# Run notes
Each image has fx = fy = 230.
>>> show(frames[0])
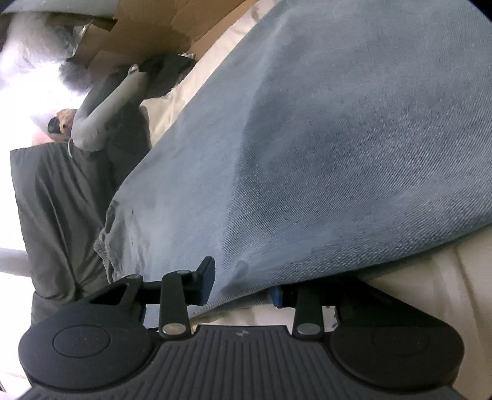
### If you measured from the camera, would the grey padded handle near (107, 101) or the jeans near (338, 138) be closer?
jeans

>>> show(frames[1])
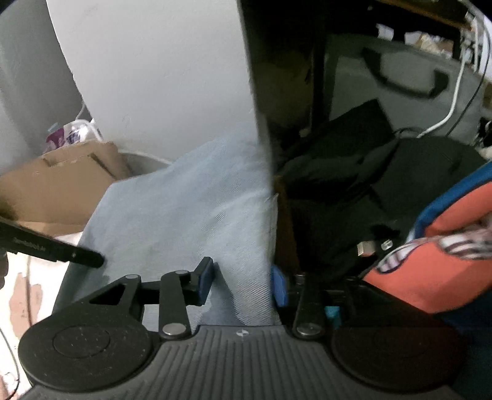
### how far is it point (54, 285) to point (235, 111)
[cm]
54.0

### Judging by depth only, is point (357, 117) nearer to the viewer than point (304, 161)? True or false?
false

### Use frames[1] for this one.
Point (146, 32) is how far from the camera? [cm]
18.7

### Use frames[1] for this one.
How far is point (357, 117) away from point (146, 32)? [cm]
38.3

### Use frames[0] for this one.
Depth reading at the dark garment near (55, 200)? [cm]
50.3

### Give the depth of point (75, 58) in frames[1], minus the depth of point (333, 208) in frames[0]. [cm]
7.5

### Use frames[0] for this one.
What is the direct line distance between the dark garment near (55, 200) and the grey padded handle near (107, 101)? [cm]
34.0

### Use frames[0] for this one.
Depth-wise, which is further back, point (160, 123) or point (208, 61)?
point (160, 123)

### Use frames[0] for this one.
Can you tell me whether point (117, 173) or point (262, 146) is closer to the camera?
point (262, 146)

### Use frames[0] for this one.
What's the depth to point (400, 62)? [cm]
8.2

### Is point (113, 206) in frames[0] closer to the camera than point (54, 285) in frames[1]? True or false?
false

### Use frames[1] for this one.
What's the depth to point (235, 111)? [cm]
27.4

